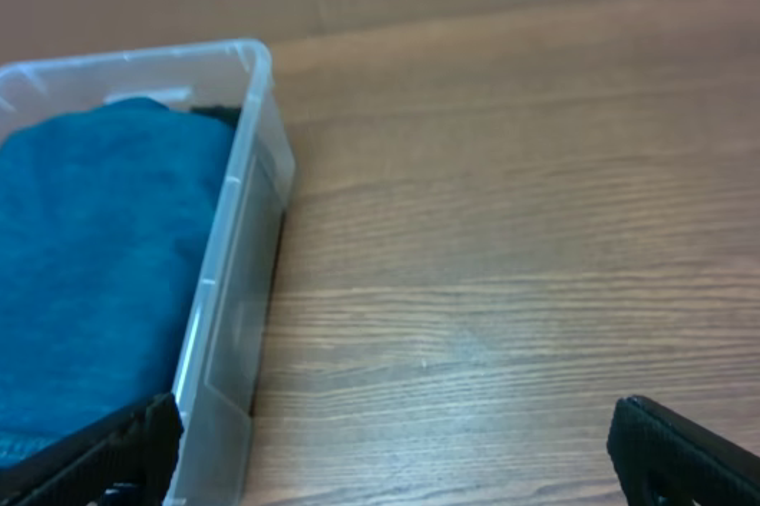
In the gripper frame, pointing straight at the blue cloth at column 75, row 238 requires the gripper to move down.
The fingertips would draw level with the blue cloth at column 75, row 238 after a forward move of 26 cm.
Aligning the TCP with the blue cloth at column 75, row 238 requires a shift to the left.
